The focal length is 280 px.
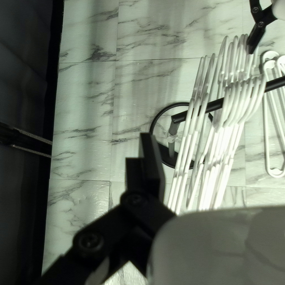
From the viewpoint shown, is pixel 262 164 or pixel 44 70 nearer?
pixel 262 164

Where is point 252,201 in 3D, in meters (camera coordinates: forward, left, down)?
(0.652, -0.237, 0.129)

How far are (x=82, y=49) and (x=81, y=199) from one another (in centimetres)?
39.5

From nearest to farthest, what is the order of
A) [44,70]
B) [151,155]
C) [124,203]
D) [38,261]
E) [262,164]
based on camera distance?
[124,203] < [151,155] < [262,164] < [38,261] < [44,70]

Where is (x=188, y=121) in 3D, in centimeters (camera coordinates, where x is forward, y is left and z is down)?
(34.8, -5.3, -2.4)

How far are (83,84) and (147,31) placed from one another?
21.5 centimetres

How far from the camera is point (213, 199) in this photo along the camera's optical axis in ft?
1.494

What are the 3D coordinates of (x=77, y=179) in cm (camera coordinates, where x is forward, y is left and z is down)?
(70.0, 16.0, 9.1)

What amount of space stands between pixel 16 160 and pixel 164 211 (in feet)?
2.454

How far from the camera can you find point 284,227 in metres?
0.080

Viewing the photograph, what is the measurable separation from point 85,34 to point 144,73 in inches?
7.90

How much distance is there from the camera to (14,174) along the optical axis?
75.4 centimetres

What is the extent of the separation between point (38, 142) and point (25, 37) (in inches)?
12.10

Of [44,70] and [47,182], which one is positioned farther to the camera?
[44,70]

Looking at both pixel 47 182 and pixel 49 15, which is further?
pixel 49 15

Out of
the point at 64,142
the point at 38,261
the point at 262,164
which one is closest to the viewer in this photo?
the point at 262,164

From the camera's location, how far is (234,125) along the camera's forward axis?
0.383 metres

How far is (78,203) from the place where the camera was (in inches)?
27.11

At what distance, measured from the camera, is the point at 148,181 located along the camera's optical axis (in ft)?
0.372

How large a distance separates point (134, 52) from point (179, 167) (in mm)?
427

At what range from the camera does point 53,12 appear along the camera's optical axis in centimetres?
99.7

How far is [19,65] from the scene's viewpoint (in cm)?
76.8

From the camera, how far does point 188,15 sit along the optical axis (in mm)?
751
